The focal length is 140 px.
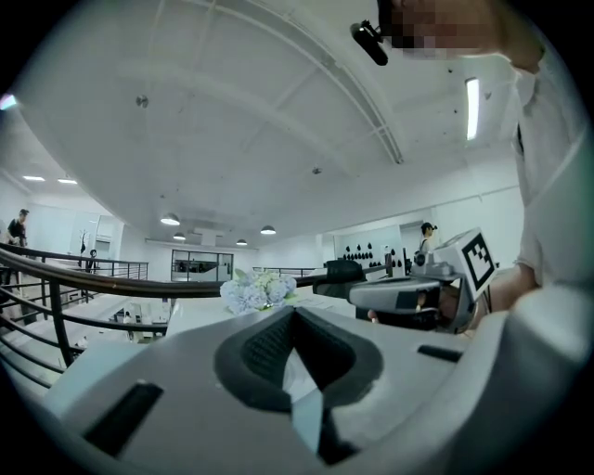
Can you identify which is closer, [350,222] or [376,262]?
[350,222]

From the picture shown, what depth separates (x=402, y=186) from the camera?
9.033 ft

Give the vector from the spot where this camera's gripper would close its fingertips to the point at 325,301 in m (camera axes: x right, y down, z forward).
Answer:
(0.076, 0.138, 0.270)

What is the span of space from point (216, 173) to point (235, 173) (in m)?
0.494

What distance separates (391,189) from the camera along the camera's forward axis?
2940mm

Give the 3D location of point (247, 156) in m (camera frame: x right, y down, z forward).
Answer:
(-1.119, -1.834, 2.850)

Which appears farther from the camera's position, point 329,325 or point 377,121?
point 377,121

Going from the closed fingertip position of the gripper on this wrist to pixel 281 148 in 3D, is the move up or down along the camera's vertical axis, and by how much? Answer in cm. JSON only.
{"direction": "up", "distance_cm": 196.3}

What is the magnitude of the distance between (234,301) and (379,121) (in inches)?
122.83

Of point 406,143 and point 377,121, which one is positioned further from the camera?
point 406,143

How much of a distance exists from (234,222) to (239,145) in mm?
3727

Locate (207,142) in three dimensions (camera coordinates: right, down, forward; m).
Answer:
(-1.803, -1.912, 2.240)

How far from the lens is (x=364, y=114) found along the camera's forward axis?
1746mm

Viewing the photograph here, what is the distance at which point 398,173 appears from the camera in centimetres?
279.9

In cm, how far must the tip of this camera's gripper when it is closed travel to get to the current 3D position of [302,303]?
28.8

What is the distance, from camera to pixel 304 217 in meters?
4.813

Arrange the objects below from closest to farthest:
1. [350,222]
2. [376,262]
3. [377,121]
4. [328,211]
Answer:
1. [377,121]
2. [350,222]
3. [328,211]
4. [376,262]

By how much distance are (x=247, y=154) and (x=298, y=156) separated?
1170 mm

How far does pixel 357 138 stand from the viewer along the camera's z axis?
2.420 meters

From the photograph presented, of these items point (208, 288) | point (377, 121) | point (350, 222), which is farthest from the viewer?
point (350, 222)

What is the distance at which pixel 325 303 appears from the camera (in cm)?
36.0

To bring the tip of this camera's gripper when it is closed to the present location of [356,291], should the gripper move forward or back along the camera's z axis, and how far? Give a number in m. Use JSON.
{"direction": "forward", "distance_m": 0.032}

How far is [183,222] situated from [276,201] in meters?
3.874

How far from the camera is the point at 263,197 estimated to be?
14.887 feet

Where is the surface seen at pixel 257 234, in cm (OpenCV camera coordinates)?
(-170.1, -8.9, 600.5)

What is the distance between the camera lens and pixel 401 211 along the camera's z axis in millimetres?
2780

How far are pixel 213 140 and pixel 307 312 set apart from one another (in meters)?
3.368
